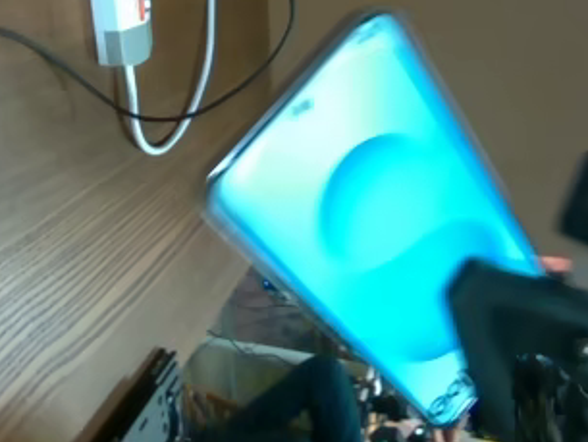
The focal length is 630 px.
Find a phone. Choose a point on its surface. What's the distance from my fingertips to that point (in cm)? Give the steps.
Where the fingertips would meet: at (232, 383), depth ≈ 9.5 cm
Phone: at (355, 197), depth ≈ 18.0 cm
Ahead = object depth − fingertip depth = 18.0 − 9.5 = 8.5 cm
Right of the fingertips ≈ 3.5 cm
Down from the fingertips ≈ -2.3 cm
Distance = √(ahead² + right² + down²) = √(8.5² + 3.5² + (-2.3)²) = 9.5 cm
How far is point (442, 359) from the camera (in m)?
0.221
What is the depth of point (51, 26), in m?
0.458
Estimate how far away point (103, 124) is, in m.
0.533
